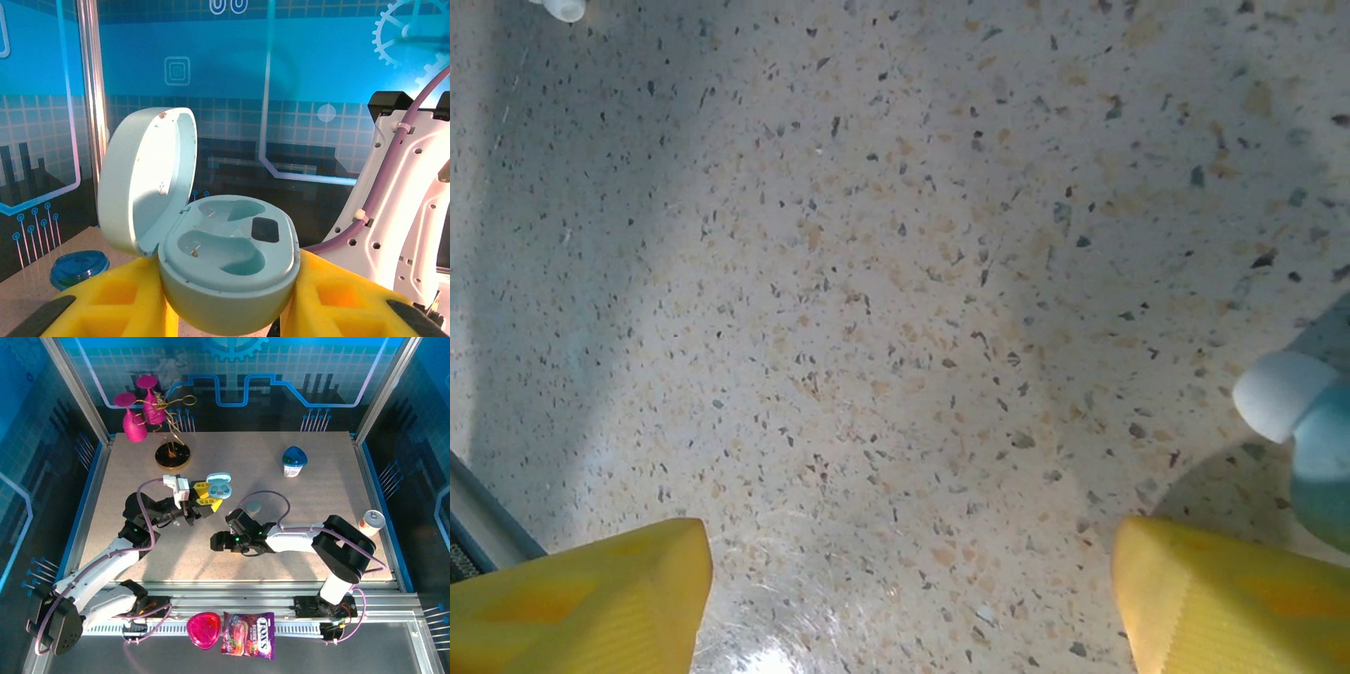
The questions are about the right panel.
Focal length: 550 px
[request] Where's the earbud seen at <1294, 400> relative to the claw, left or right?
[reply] right
